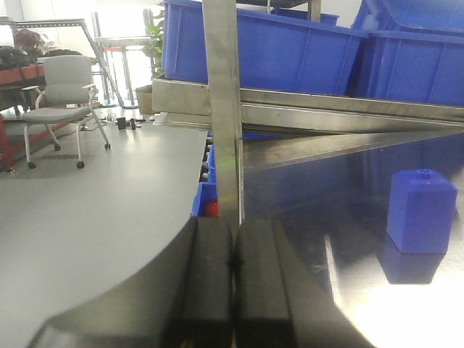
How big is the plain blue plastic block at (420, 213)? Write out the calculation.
Physical size ~ 8.1 cm
Edges: (416, 253), (426, 169)
Size in pixels = sqrt((426 - 416)**2 + (253 - 169)**2) = 85 px
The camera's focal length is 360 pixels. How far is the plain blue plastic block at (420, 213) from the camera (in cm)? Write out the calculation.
Depth = focal length * physical size / size in pixels = 360 * 8.1 / 85 = 34.3 cm
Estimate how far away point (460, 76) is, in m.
0.797
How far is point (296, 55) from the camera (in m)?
0.825
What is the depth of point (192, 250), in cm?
9.3
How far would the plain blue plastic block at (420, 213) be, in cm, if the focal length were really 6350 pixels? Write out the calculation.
Depth = focal length * physical size / size in pixels = 6350 * 8.1 / 85 = 605.1 cm
